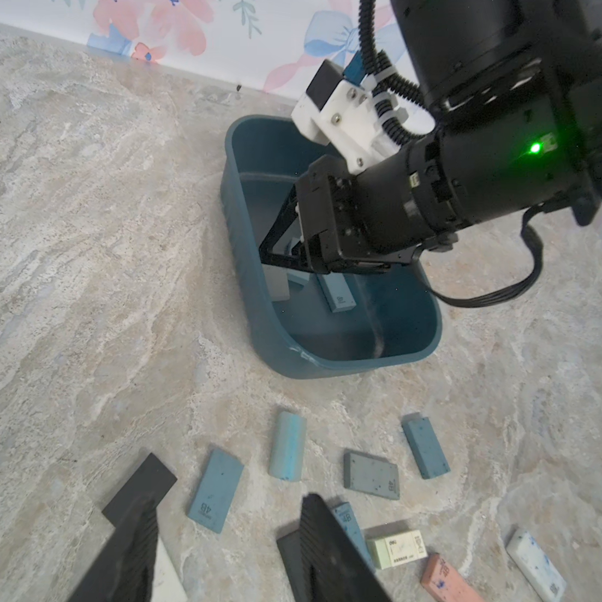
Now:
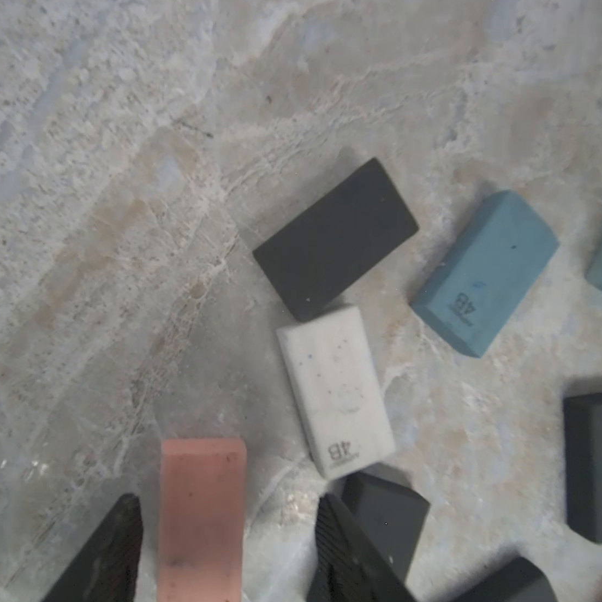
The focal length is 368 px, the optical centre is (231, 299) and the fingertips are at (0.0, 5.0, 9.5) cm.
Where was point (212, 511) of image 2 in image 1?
out of view
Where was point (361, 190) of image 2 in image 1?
[147, 469]
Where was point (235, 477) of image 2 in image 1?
out of view
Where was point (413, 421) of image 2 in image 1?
[201, 580]
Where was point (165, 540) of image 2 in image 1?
out of view
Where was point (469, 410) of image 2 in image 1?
[229, 563]
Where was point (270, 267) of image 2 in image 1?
[111, 517]
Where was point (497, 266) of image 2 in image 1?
[217, 485]
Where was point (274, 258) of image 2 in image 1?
[110, 514]
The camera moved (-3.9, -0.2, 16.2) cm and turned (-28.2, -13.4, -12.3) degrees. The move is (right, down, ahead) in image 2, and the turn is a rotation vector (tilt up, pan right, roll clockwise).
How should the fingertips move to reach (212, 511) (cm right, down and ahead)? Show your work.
Match in image 1: out of view, so can't triangulate
Estimated depth ~ 10.3 cm
Right of the camera ~ -0.5 cm
Down from the camera ~ 5.6 cm
Offset = (right, down, depth) - fingertips = (-0.5, 5.6, 10.3) - (0.0, 5.0, 9.5) = (-0.5, 0.6, 0.8) cm
Between the fingers? yes
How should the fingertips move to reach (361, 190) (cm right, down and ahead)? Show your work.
Match in image 1: (147, 469)
Lens distortion: small
Corrected for the turn = (147, 469) rotated by (28.2, 13.4, 12.3) degrees = (227, 266)
Disparity in x = 227 - 361 = -134 px
Pixels from centre = 227 - 231 = -4 px
Depth = (focal length * move right - pixels from centre * move ahead) / disparity = (368 * (-3.9) - (-4) * 16.2) / (-134) = (-1435.2 - (-64.8)) / (-134) = -1370.4 / (-134) = 10.2 cm
Right of the camera ~ 3.6 cm
Down from the camera ~ -2.9 cm
Offset = (right, down, depth) - fingertips = (3.6, -2.9, 10.2) - (0.0, 5.0, 9.5) = (3.6, -7.9, 0.7) cm
Between the fingers? no
